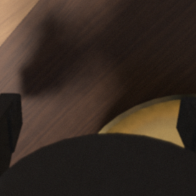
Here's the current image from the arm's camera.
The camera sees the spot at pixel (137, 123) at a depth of 20.4 cm.
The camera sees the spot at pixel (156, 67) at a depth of 19.3 cm.
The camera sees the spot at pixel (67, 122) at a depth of 20.7 cm.
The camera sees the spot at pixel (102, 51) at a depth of 18.6 cm.
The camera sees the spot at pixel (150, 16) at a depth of 17.9 cm.
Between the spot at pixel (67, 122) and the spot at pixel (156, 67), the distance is 6.2 cm.
